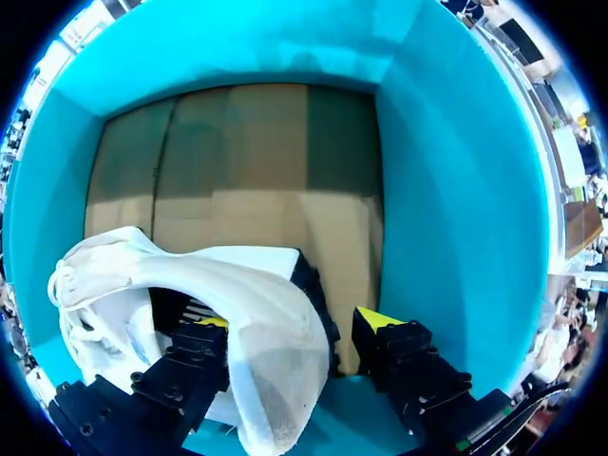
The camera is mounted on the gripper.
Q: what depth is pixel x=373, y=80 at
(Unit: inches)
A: 5.6 in
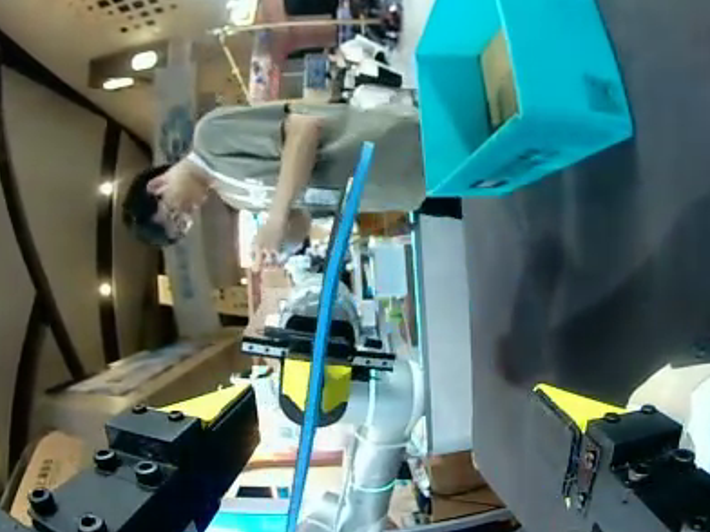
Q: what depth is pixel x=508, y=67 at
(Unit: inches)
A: 21.3 in
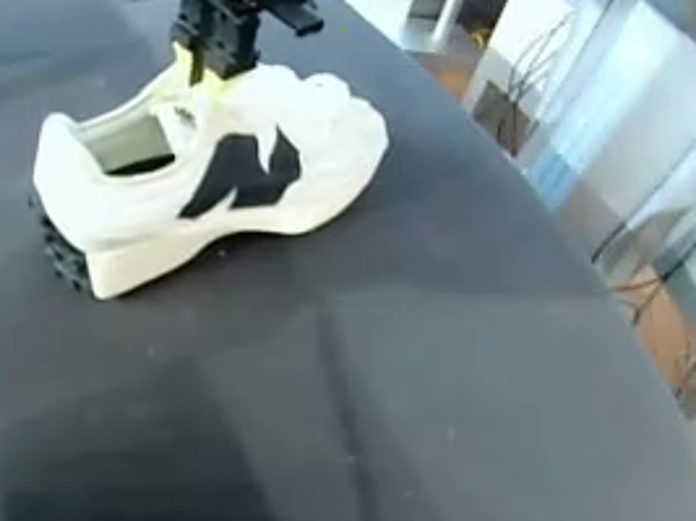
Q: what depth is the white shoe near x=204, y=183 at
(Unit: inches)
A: 13.5 in
